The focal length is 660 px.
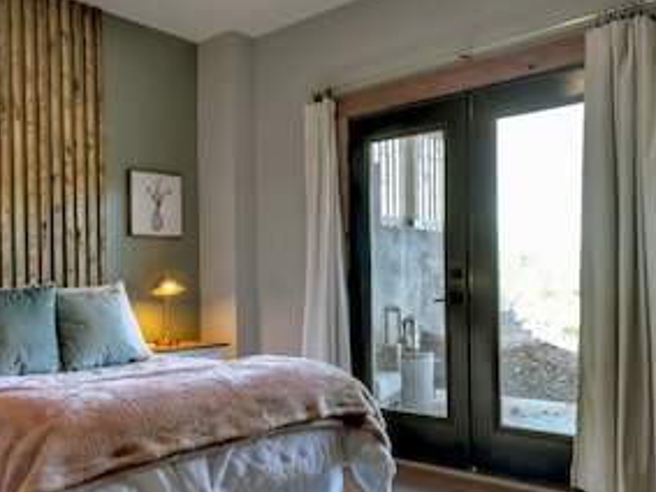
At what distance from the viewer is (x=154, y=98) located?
454 centimetres

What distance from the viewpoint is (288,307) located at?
4569mm

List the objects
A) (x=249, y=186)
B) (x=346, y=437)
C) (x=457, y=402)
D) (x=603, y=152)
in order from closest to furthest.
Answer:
(x=346, y=437) → (x=603, y=152) → (x=457, y=402) → (x=249, y=186)

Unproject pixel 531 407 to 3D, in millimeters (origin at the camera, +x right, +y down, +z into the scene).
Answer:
(1054, 851, 3571)

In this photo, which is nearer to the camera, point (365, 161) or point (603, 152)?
point (603, 152)

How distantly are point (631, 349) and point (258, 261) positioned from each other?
98.9 inches

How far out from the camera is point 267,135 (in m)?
4.71

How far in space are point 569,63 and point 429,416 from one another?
2.05m

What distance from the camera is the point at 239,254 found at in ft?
15.2

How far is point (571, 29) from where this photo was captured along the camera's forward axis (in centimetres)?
340

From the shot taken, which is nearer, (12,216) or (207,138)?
(12,216)

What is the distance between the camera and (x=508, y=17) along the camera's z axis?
3.64 metres

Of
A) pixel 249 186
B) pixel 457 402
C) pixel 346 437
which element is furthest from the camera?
pixel 249 186

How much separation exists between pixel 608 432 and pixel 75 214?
3.14m

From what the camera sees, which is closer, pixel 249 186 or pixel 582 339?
pixel 582 339

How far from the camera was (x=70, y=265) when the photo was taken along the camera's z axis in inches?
155

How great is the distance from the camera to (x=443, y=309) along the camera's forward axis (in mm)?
3885

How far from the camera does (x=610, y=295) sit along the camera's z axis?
3157 mm

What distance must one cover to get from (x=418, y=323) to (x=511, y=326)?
1.94 ft

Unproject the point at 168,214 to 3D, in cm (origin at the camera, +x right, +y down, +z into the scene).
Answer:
(-114, -22, 457)

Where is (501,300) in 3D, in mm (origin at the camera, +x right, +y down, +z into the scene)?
(919, 298, 3663)

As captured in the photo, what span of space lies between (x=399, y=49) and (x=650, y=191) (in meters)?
1.70

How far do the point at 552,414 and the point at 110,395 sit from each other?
241cm
